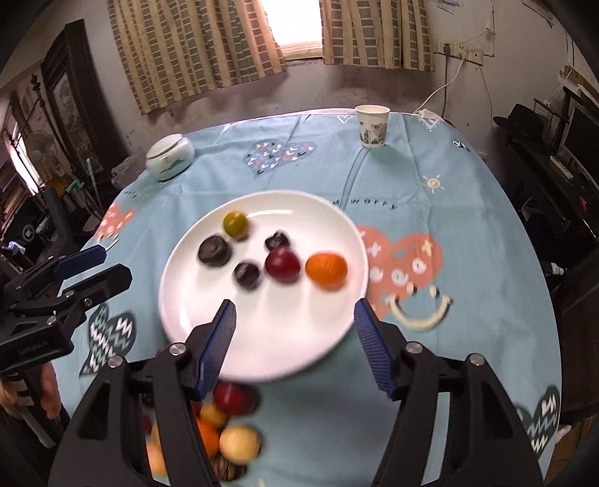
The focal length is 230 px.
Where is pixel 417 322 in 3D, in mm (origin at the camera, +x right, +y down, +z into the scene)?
(130, 83, 213)

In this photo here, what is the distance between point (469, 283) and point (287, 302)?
0.223 metres

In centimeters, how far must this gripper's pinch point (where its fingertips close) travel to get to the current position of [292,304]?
12.5

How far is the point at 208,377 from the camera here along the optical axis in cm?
7.0

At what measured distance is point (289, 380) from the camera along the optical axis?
0.667 ft

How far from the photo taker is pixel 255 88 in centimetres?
94.5

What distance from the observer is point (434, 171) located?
1.139 feet

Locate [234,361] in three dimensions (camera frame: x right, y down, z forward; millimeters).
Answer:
(-65, 121, 211)

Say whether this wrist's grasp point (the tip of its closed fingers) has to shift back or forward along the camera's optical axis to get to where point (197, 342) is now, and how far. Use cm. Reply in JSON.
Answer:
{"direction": "back", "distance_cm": 4.8}

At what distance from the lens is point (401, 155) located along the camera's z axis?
1.318 ft

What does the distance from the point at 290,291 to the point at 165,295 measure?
16.0 cm

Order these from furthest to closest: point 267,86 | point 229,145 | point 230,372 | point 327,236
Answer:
1. point 267,86
2. point 229,145
3. point 327,236
4. point 230,372

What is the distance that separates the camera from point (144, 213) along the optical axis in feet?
1.439

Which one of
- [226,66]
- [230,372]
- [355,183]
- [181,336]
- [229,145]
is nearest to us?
[230,372]

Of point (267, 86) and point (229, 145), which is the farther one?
point (267, 86)

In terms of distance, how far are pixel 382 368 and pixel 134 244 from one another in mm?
470

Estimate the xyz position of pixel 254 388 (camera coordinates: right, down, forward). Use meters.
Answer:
(-0.044, 0.148, 0.202)

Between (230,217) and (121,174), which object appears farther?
(121,174)

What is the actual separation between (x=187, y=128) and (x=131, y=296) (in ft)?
3.986

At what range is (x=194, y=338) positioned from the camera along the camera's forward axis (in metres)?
0.083

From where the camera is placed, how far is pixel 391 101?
2.886 feet

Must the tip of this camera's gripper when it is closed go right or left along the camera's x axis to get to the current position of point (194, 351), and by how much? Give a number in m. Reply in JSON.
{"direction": "left", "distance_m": 0.040}

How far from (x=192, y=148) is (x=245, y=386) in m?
0.568

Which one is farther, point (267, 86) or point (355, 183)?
point (267, 86)

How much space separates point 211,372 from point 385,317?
0.200 meters

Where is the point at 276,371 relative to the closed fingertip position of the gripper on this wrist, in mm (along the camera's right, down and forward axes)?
(-18, 75, 52)

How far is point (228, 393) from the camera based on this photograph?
0.171m
